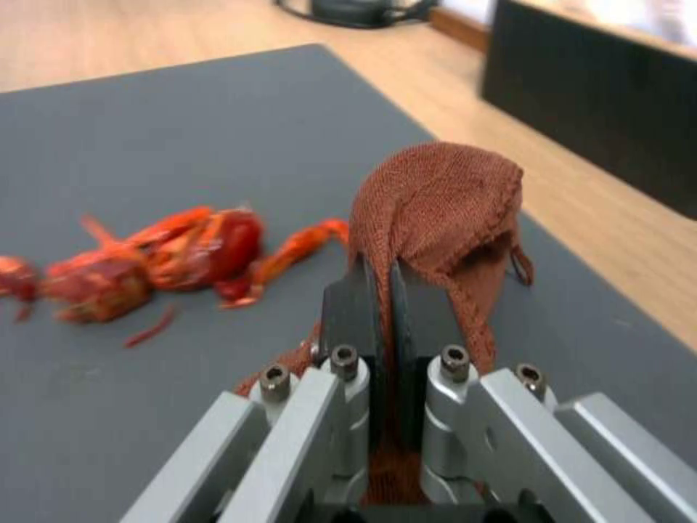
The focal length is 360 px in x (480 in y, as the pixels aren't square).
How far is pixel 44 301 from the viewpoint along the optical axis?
0.20m

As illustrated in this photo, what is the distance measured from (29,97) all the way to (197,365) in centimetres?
33.0

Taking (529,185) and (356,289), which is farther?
(529,185)

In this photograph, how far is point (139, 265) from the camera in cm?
19.5

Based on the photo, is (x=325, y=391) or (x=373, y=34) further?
(x=373, y=34)

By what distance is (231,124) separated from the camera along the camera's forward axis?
0.33 m

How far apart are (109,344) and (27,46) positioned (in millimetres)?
433

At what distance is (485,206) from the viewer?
0.14 metres

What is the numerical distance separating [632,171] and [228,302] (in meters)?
0.34

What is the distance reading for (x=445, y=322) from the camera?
0.323 feet

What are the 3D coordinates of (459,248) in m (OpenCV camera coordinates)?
(0.043, -0.004, 0.136)

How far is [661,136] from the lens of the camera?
27.8cm

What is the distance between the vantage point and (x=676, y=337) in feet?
0.68

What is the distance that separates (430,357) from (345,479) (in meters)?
0.03

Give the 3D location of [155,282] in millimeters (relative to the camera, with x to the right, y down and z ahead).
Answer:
(-110, 8, 200)

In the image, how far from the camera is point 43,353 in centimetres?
17.5

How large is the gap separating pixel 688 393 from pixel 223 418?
0.23 metres

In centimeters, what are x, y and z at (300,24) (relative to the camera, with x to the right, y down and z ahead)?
(-7.4, -27.7, 54.3)

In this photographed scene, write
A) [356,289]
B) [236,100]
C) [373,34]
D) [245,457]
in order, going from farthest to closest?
[373,34]
[236,100]
[356,289]
[245,457]

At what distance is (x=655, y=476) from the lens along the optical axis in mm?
60

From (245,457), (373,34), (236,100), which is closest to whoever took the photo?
(245,457)

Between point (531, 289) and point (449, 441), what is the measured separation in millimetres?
168
